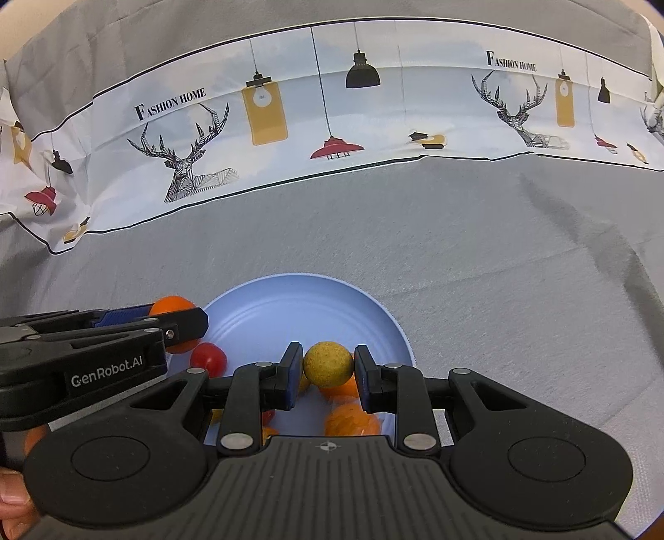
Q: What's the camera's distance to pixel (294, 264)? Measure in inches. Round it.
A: 12
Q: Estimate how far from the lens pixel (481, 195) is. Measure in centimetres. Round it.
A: 34
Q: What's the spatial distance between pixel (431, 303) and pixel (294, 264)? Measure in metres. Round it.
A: 0.14
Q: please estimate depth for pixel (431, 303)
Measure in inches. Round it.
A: 11
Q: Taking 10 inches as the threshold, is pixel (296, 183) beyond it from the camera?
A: yep
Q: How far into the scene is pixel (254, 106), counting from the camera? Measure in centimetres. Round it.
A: 44
